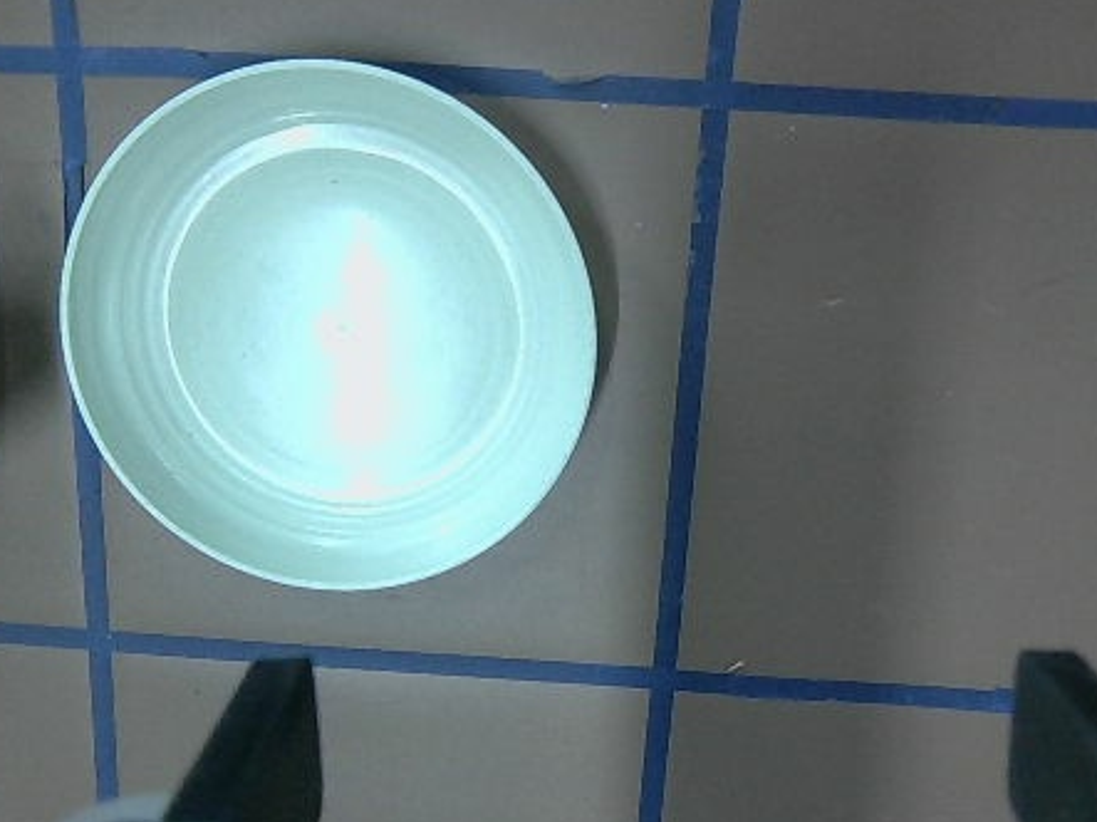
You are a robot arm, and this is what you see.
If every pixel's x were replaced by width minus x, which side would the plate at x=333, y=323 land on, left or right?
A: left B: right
B
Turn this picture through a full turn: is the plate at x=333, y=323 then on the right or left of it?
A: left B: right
A
